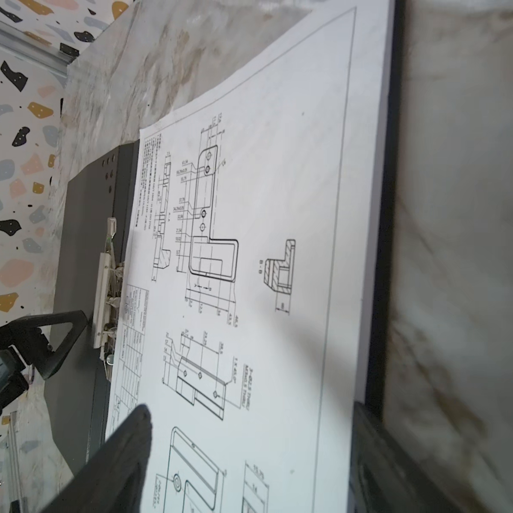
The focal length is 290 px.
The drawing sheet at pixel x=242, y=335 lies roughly 1.8 inches from the fingertips.
